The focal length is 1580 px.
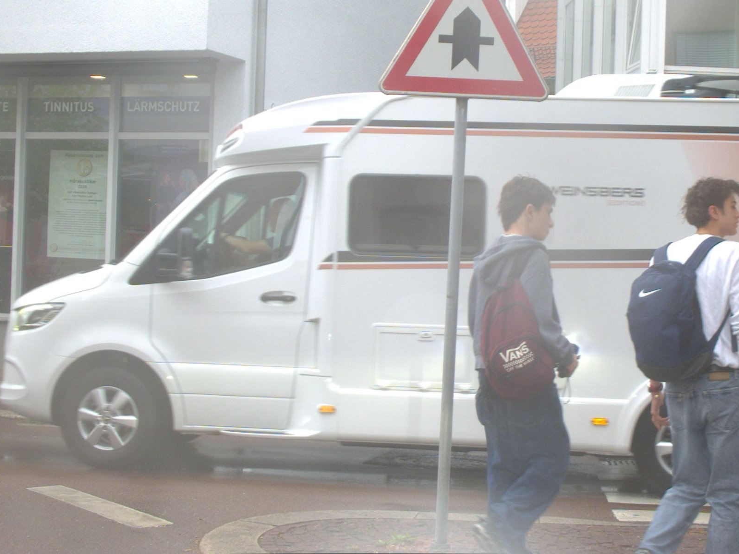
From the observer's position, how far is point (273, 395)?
35.1 feet

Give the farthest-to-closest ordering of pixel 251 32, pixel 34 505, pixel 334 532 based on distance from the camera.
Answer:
pixel 251 32
pixel 34 505
pixel 334 532

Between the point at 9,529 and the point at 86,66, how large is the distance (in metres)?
9.18

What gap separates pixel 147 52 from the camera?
15.8 m

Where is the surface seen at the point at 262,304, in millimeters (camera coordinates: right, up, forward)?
(-727, -185, 10743)

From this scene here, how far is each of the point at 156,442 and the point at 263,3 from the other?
690 centimetres

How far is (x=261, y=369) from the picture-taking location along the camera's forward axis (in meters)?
10.7

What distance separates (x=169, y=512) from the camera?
9.15m

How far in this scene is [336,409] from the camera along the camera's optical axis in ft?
35.1

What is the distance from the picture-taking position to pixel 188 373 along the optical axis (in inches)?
428

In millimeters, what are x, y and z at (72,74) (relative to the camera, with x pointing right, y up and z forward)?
(-3158, 2138, 16795)

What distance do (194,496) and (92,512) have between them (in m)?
1.47

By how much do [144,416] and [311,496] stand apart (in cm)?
133

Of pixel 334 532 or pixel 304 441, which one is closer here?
pixel 334 532

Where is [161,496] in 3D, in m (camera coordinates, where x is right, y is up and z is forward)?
(-1.36, -1.43, 10.38)

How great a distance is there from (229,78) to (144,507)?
8.03 m

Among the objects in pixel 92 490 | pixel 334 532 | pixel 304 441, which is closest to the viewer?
pixel 334 532

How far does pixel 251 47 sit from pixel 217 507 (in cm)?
696

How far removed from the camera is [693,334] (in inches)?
242

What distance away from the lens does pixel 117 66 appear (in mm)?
16713

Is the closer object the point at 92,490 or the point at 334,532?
the point at 334,532

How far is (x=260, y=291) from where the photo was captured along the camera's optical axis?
1077 cm

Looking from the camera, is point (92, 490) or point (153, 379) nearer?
point (92, 490)
